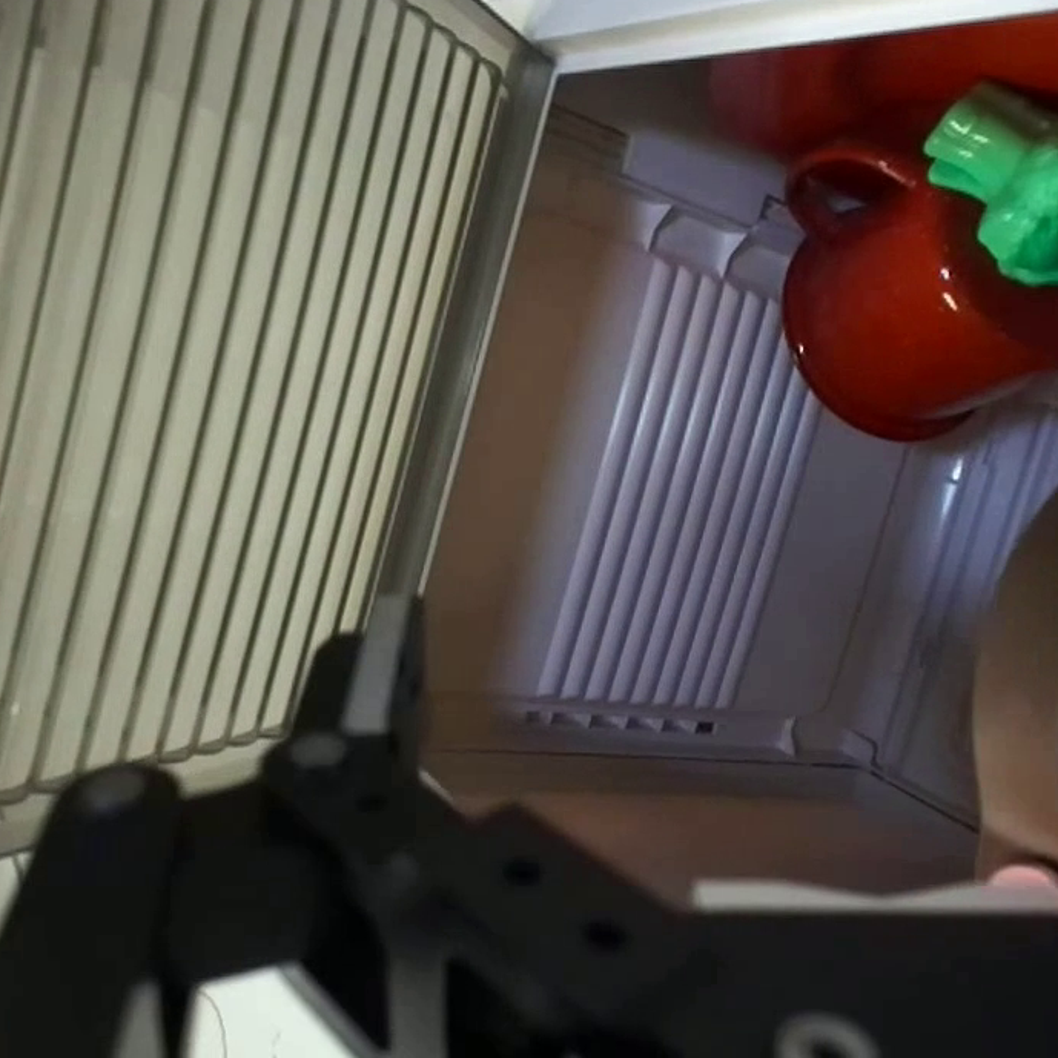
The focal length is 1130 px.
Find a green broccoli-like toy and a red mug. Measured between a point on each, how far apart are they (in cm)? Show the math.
Green broccoli-like toy: at (1057, 172), depth ≈ 31.3 cm
Red mug: at (920, 333), depth ≈ 37.1 cm
Gap across the image ≈ 4.0 cm
Depth gap = 37.1 - 31.3 = 5.8 cm
Total distance = sqrt(gap across the image^2 + depth gap^2) = sqrt(4.0^2 + 5.8^2) = 7.0 cm
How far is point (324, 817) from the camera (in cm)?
10.6
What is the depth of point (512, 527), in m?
0.42
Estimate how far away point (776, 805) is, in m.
0.49
